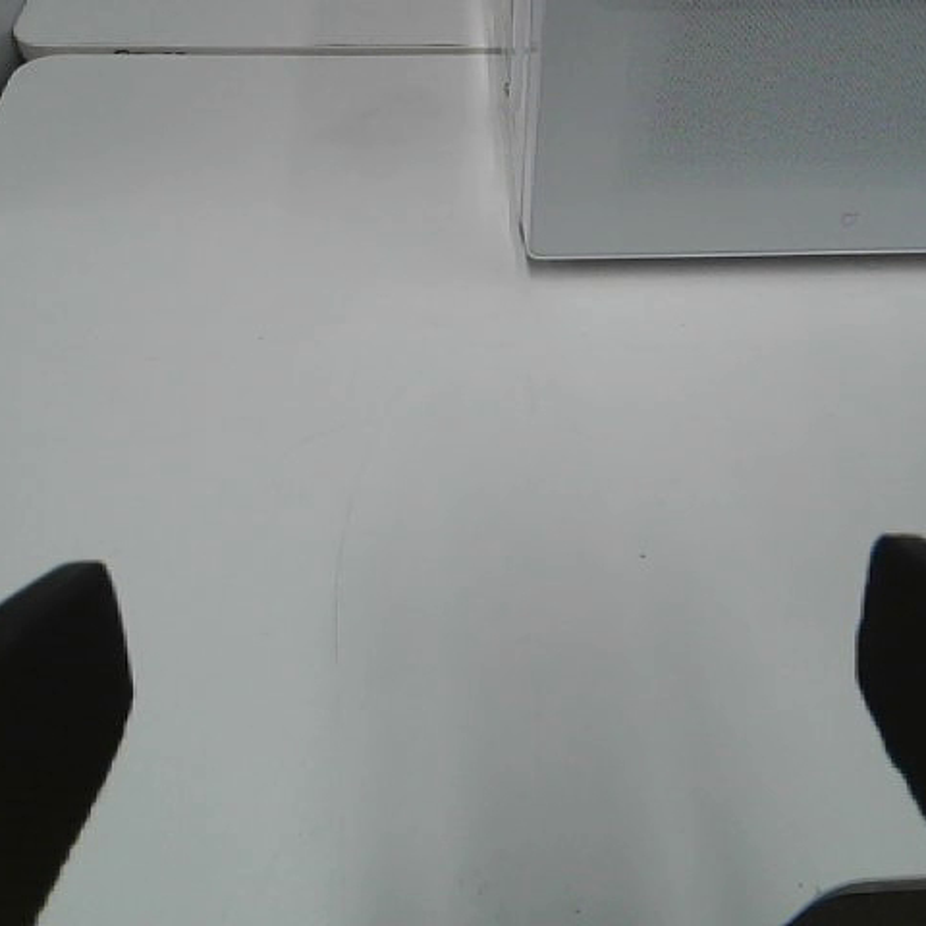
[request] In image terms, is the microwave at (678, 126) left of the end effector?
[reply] No
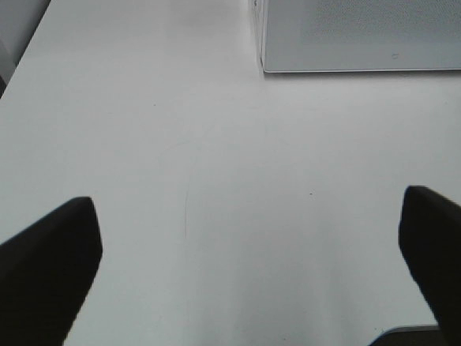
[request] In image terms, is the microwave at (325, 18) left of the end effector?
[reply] No
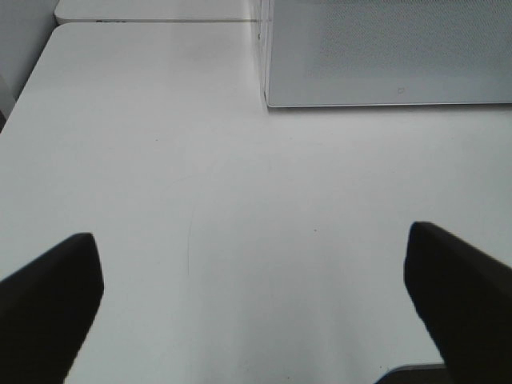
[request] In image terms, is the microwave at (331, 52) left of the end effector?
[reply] No
